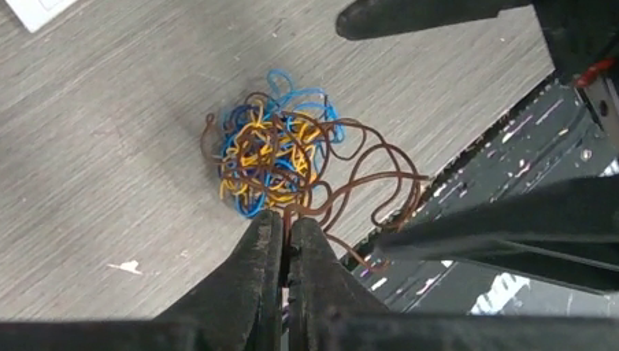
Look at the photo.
Find which of the spot at column 77, row 243 and the spot at column 530, row 292 lies farther from the camera. Reply in plain English. Answer: The spot at column 530, row 292 is deeper.
I'm trying to tell which is farther from the camera, the spot at column 39, row 44 or the spot at column 560, row 92. Reply in plain English. Answer: The spot at column 560, row 92 is deeper.
Let me know the depth of the spot at column 86, row 14. Reply in plain English. Answer: Maybe 0.389 m.
Please determine whether the spot at column 28, row 28 is closer to the camera than the spot at column 462, row 155. (yes/no) Answer: yes
How far do you reckon the spot at column 530, row 292 is from the spot at column 77, row 243? Reply in plain English. Answer: That's roughly 0.395 m.
How long would a straight line from the spot at column 560, row 92 to the spot at column 86, row 14 be? Reply in plain English. Answer: Looks like 0.420 m.
